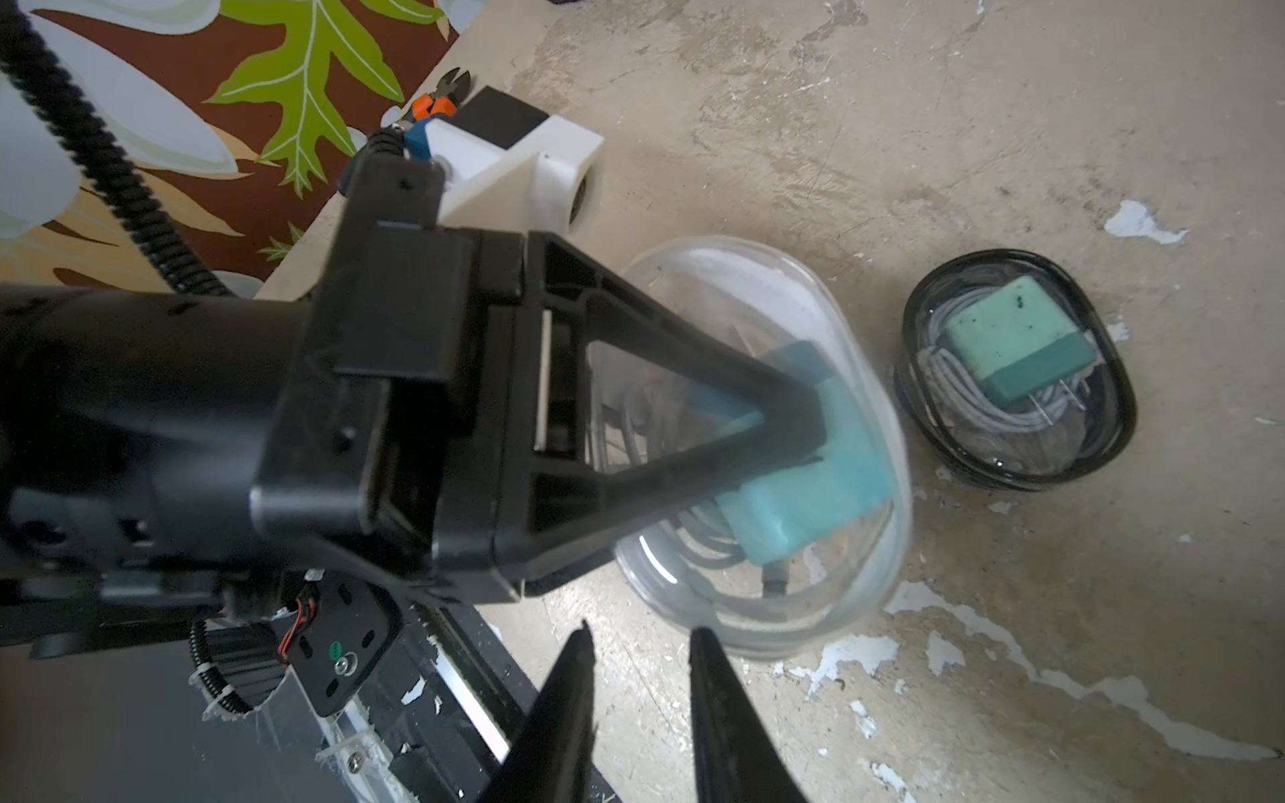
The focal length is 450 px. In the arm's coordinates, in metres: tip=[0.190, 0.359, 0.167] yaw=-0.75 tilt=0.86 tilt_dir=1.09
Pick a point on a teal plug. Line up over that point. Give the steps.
Teal plug: at (814, 487)
Going straight down, the gripper lands at: (730, 612)
Offset right in the image: about 0.039 m
Offset up in the image: about 0.033 m
Image right, in the arm's axes = (cos(yaw), sin(yaw)) = (cos(-0.75), sin(-0.75)) = (0.732, -0.682)
Image up, in the arm's axes = (-sin(yaw), cos(yaw)) = (0.682, 0.732)
Move = offset right * image right + offset up * image up = 0.039 * (0.732, -0.682) + 0.033 * (0.682, 0.732) = (0.051, -0.002) m
Target = tip + move = (0.190, 0.359) + (0.051, -0.002) = (0.241, 0.357) m
Distance to move = sqrt(0.051^2 + (-0.002)^2) = 0.051 m
Lined up already (within 0.02 m)? 0.051 >= 0.02, so no
